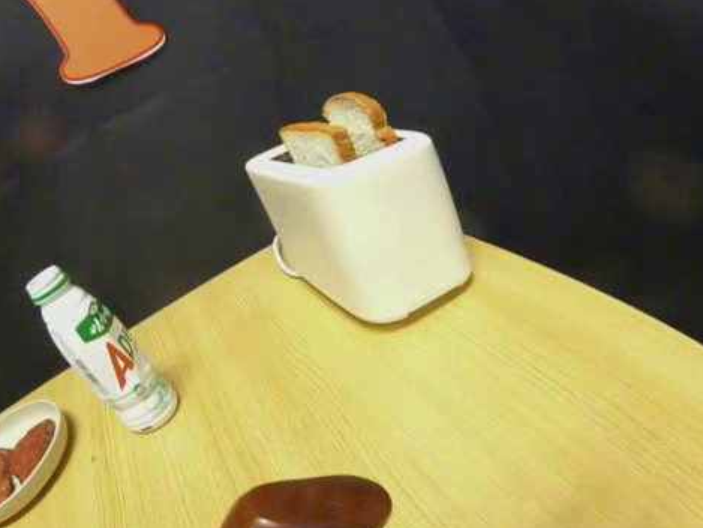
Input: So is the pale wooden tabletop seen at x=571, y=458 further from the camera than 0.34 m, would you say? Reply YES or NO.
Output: NO
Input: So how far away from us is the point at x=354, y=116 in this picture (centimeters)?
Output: I'd say 38.9 cm.
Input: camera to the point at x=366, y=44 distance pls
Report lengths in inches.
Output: I'd say 29.1 in.
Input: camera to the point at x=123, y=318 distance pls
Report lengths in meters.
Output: Roughly 0.700 m from the viewpoint.
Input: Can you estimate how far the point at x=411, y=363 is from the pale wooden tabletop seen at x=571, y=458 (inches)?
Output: My estimate is 6.3 in.
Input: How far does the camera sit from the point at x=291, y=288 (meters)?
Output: About 0.566 m from the camera.
